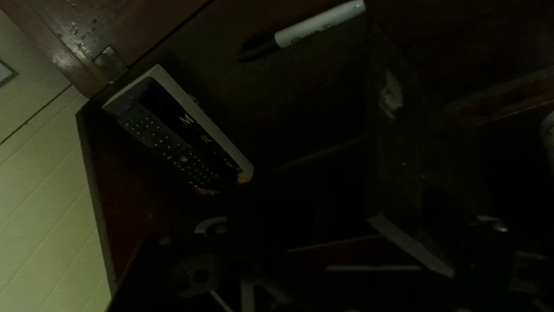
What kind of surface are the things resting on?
A dark wooden surface
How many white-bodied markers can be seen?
There is one white-bodied marker.
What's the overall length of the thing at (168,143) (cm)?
The longest measurement of the thing at (168,143) is around 17.8 centimeters.
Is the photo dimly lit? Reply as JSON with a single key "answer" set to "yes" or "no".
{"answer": "yes"}
